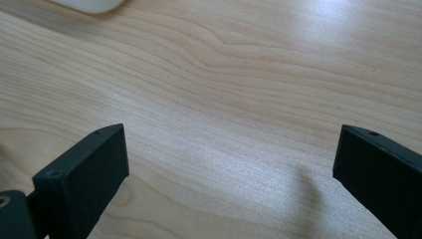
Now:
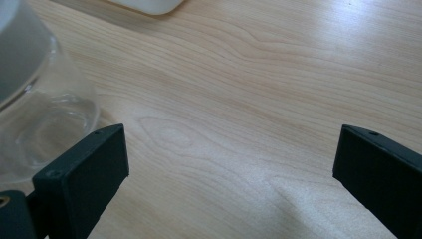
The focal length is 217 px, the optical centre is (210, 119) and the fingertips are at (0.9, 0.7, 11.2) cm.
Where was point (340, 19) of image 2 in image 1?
[324, 12]
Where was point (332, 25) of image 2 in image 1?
[315, 20]
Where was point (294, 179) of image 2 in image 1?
out of view
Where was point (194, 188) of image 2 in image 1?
out of view
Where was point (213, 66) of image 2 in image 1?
[166, 80]
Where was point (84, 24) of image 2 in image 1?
[0, 27]
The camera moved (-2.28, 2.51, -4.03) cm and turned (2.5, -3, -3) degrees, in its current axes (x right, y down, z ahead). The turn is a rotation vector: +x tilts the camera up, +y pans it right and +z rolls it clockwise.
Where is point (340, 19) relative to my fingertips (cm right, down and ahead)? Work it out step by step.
Same point in image 1: (324, 12)
Lens distortion: small
Without the rotation = (324, 12) rotated by (-2.5, 3, 3) degrees = (342, 27)
Disparity in y = 27 - 19 = 8 px, too small to triangulate
Estimated depth ≈ 21.0 cm
Right of the camera ≈ 12.7 cm
Down from the camera ≈ -9.8 cm
From the fingertips = (right, down, depth) - fingertips = (12.7, -9.8, 21.0) - (0.9, 0.7, 11.2) = (11.8, -10.5, 9.8) cm
Is that point where the fingertips would close? no
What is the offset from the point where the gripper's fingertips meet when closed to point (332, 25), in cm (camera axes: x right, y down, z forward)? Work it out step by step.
Same point in image 1: (315, 20)
Lens distortion: small
Without the rotation = (315, 20) rotated by (-2.5, 3, 3) degrees = (332, 35)
Disparity in y = 35 - 25 = 10 px
Pixels from centre = 35 - 119 = -84 px
Depth = (focal length × move down - pixels from centre × move ahead) / disparity = (217 × 2.51 - (-84) × (-4.03)) / 10 = (544.67 - 338.52) / 10 = 206.15 / 10 = 20.6 cm
Right of the camera = (x - centre x) × depth / focal length = (332 - 210) × 20.6 / 217 = 11.6 cm
Down from the camera = (y - centre y) × depth / focal length = (25 - 119) × 20.6 / 217 = -8.9 cm
From the fingertips = (right, down, depth) - fingertips = (11.6, -8.9, 20.6) - (0.9, 0.7, 11.2) = (10.7, -9.6, 9.4) cm
Is that point where the fingertips would close? no
